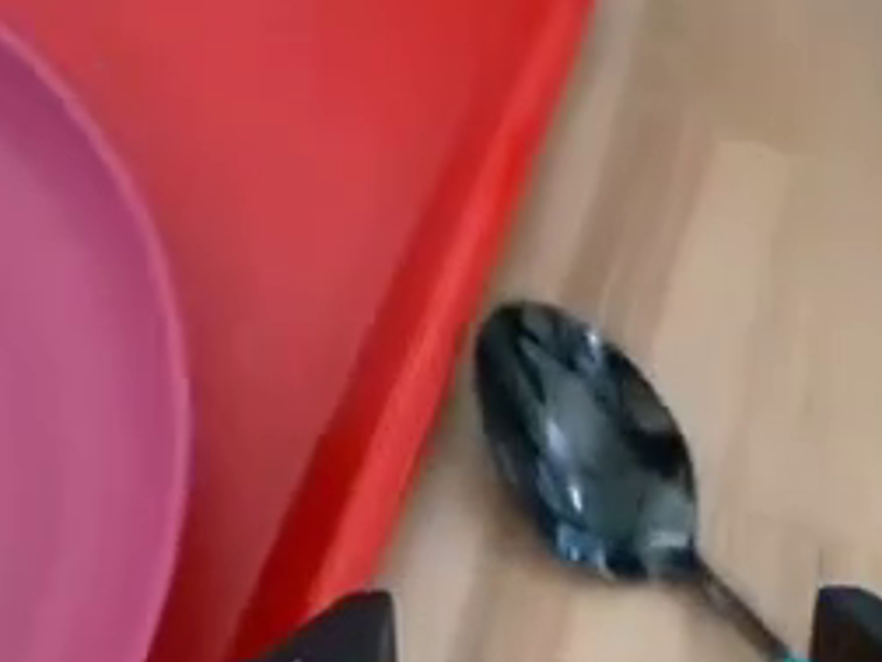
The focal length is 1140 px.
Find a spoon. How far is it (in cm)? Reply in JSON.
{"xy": [579, 429], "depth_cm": 22.8}
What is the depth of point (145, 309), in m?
0.211
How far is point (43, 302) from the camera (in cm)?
22.3
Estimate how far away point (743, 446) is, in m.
0.257
